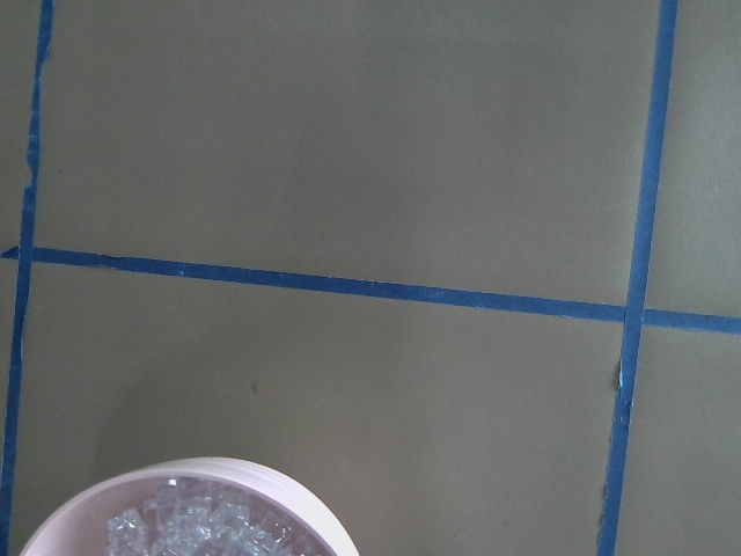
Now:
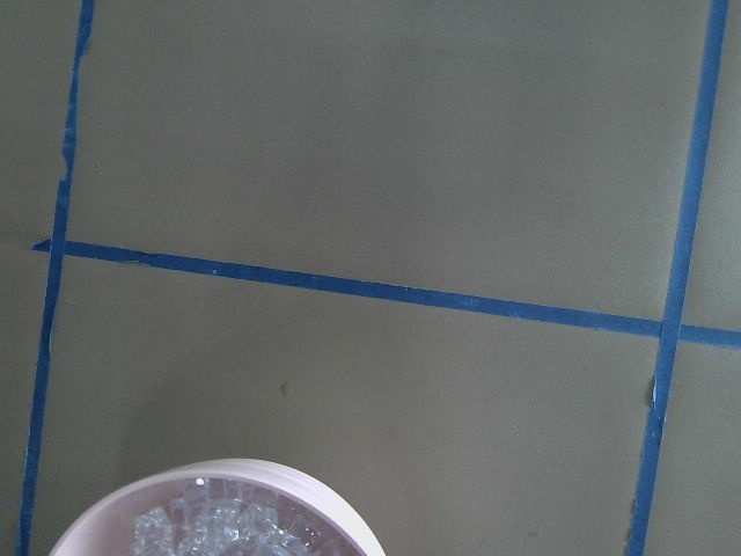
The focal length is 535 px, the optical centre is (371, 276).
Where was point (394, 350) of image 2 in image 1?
[362, 344]
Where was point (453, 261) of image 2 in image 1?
[417, 254]
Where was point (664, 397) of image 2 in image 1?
[630, 382]
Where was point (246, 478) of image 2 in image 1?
[214, 477]
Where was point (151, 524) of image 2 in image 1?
[124, 526]
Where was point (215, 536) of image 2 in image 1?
[187, 535]
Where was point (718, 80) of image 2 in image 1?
[672, 65]
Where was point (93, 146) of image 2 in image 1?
[57, 152]
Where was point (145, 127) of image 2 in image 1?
[108, 132]
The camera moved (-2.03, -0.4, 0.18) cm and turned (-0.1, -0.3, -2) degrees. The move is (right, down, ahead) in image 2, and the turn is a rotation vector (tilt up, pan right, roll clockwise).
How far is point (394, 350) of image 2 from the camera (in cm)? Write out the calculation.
Match in image 1: (362, 344)
Lens distortion: small
Corrected for the turn = (362, 344) rotated by (0.1, 0.3, 2) degrees = (362, 343)
Shift in x = 362 - 394 = -32 px
Pixels from centre = 362 - 371 = -9 px
Depth = (focal length * move right - pixels from centre * move ahead) / shift = (535 * (-2.03) - (-9) * 0.18) / (-32) = (-1086.05 - (-1.62)) / (-32) = -1084.43 / (-32) = 33.9 cm
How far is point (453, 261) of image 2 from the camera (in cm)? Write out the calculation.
Match in image 1: (417, 254)
Lens distortion: small
Corrected for the turn = (417, 254) rotated by (0.1, 0.3, 2) degrees = (421, 255)
Shift in x = 421 - 453 = -32 px
Pixels from centre = 421 - 371 = 50 px
Depth = (focal length * move right - pixels from centre * move ahead) / shift = (535 * (-2.03) - 50 * 0.18) / (-32) = (-1086.05 - 9) / (-32) = -1095.05 / (-32) = 34.2 cm
